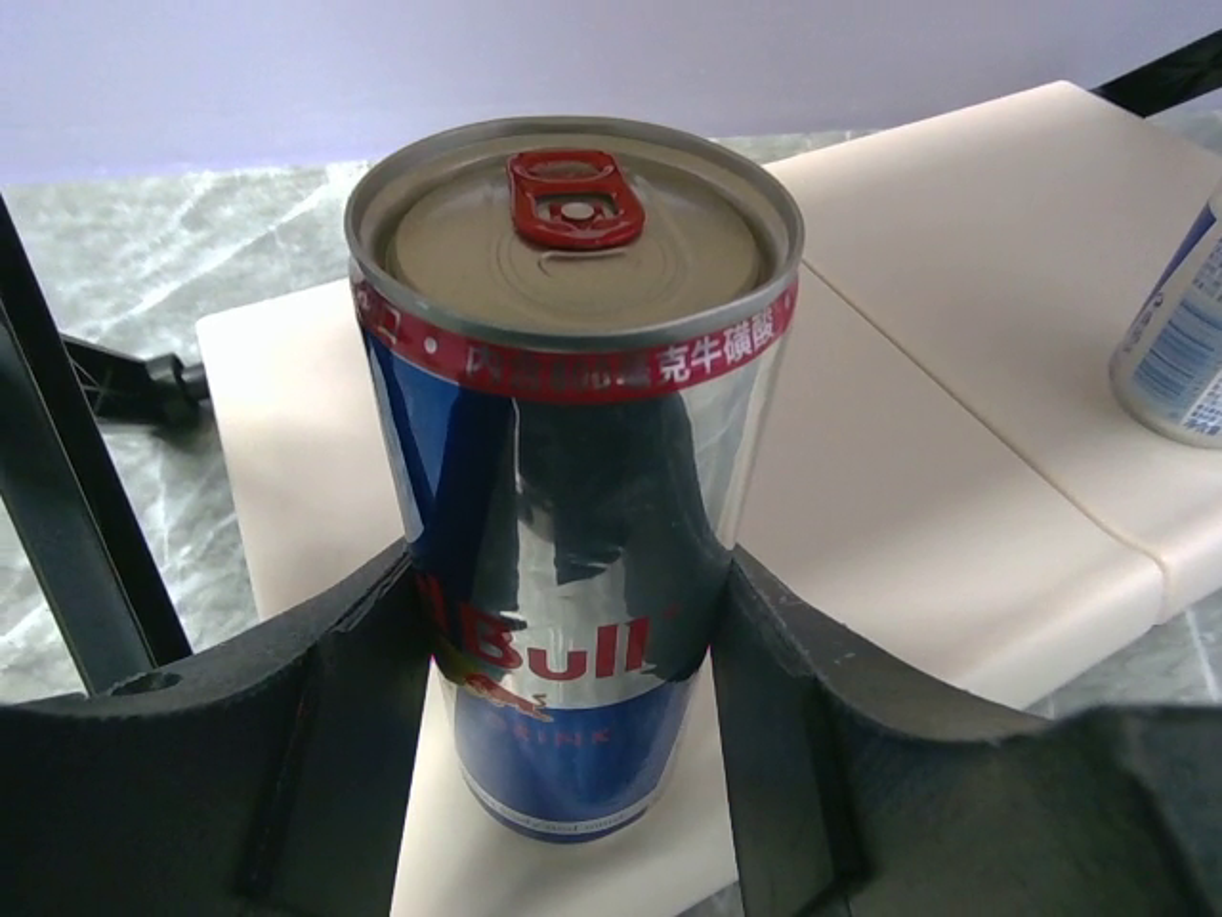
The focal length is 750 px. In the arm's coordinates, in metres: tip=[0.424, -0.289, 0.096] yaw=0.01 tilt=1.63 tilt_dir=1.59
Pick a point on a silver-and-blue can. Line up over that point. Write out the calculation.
Silver-and-blue can: at (575, 285)
Where the gripper would land: (578, 552)
Error right in the image ~ 0.002 m
Error up in the image ~ -0.022 m, after correcting for the viewing angle (in raw pixels, the point is above the landing spot)
Image right, in the arm's axes = (cos(yaw), sin(yaw)) = (cos(0.01), sin(0.01)) = (1.000, 0.010)
Image up, in the arm's axes = (-sin(yaw), cos(yaw)) = (-0.010, 1.000)
Move = error right * image right + error up * image up = 0.002 * (1.000, 0.010) + (-0.022) * (-0.010, 1.000) = (0.002, -0.022) m
Target = tip + move = (0.424, -0.289) + (0.002, -0.022) = (0.426, -0.311) m
Length of the move = sqrt(0.002**2 + (-0.022)**2) = 0.022 m
Lined up already (within 0.02 m)? 0.022 >= 0.02, so no
